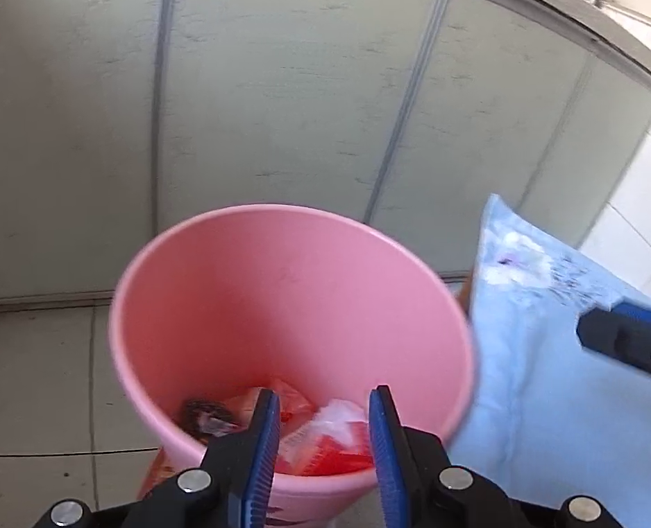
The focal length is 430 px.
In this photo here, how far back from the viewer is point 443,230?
91.3 cm

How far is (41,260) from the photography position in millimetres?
639

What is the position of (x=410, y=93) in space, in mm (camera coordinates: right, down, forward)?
(139, -283, 656)

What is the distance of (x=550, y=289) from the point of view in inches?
13.16

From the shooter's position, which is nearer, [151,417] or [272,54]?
[151,417]

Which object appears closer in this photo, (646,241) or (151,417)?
(151,417)

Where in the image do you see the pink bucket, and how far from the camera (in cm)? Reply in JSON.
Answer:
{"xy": [293, 309], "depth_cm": 38.3}

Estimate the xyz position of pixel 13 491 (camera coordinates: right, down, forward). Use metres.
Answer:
(-0.488, 0.343, 0.460)

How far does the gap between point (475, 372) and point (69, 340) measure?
0.729 meters

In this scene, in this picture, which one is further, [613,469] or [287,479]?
[613,469]

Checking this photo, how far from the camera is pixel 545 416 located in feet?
0.796

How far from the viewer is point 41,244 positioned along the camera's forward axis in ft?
2.036

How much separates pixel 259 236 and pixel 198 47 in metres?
0.347

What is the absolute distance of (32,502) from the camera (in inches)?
18.21

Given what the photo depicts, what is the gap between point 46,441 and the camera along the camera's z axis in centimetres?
54.3

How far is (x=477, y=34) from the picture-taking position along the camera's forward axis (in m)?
0.604

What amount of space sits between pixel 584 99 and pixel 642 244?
0.468 m

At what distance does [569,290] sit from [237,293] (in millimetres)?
296
